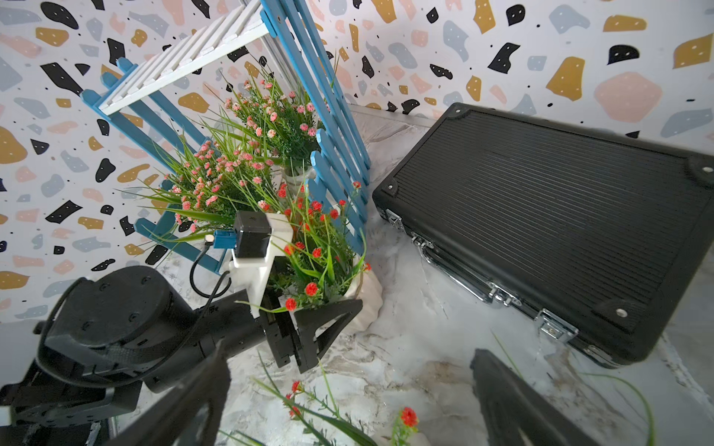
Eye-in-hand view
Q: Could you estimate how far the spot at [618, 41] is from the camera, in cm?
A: Close to 26.6 centimetres.
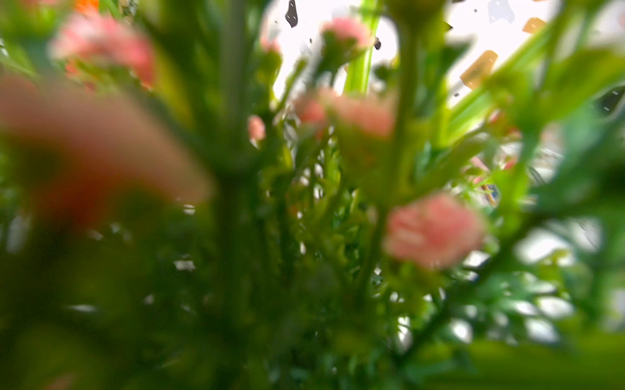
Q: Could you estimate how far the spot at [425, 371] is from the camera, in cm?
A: Close to 6.4 centimetres.
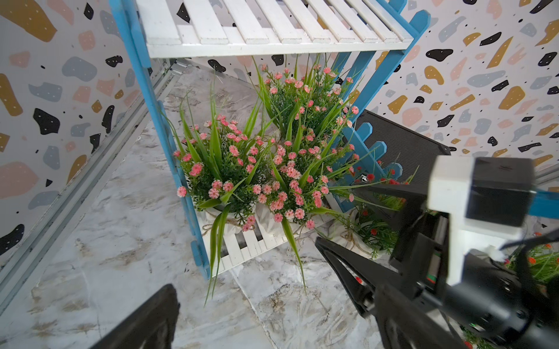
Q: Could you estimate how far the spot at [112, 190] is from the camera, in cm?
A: Close to 33.0 centimetres.
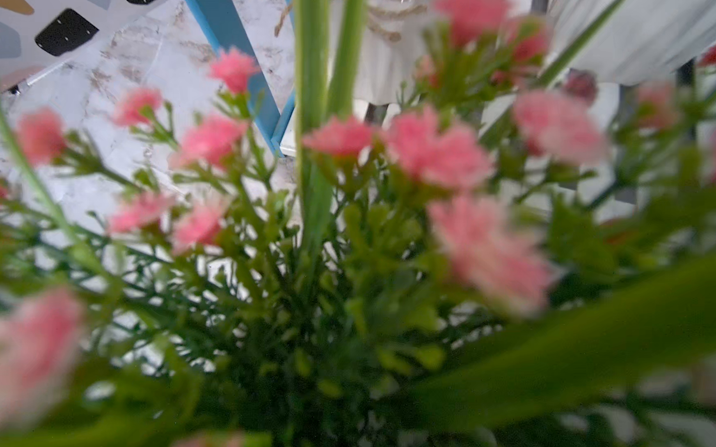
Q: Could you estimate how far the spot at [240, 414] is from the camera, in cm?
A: Close to 6.9 centimetres.
